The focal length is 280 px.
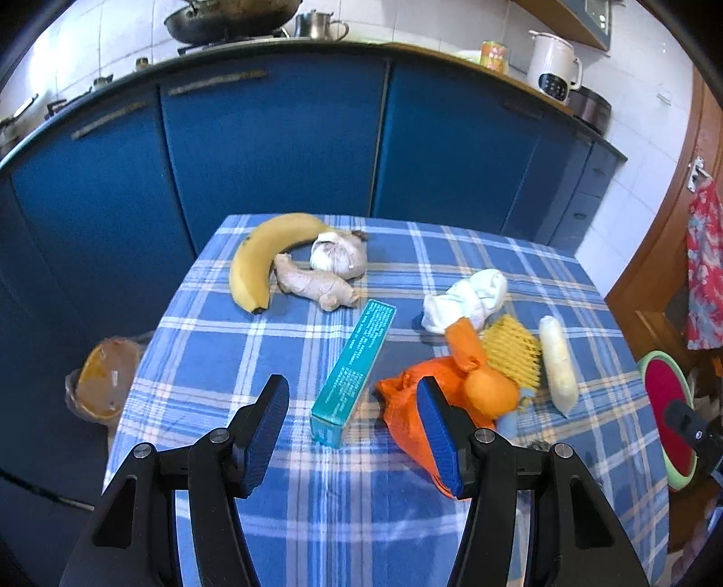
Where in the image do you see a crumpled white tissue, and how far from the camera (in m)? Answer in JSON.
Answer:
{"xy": [466, 298], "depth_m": 0.212}

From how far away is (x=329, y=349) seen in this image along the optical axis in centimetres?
21.5

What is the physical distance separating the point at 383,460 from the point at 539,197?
0.93 meters

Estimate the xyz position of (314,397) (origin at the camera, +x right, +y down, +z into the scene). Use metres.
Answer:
(-0.029, 0.063, 0.187)

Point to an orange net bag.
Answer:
(452, 384)

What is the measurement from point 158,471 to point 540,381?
269mm

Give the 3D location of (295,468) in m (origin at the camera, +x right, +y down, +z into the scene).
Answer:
(-0.038, 0.102, 0.152)

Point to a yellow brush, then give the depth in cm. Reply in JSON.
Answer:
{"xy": [513, 352], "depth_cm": 20.2}

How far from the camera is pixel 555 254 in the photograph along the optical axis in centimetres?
35.2

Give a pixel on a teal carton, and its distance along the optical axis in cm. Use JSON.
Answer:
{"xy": [354, 367], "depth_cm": 15.1}

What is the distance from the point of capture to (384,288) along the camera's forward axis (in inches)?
10.41

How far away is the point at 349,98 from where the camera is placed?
37.4cm

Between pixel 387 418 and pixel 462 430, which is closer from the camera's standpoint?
pixel 462 430

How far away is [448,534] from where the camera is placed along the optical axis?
4.90 inches

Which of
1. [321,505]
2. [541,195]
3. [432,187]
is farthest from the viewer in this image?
[541,195]

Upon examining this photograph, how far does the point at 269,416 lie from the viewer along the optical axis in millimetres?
90

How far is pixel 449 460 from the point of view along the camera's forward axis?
7.1 cm

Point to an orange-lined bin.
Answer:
(102, 379)

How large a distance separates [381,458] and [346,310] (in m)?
0.13

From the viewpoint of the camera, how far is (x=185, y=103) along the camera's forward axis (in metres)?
0.28

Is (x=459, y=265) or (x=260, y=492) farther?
(x=459, y=265)

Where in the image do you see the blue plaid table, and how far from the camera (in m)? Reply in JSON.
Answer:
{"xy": [316, 496], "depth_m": 0.141}

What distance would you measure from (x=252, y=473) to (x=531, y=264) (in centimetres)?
38.3
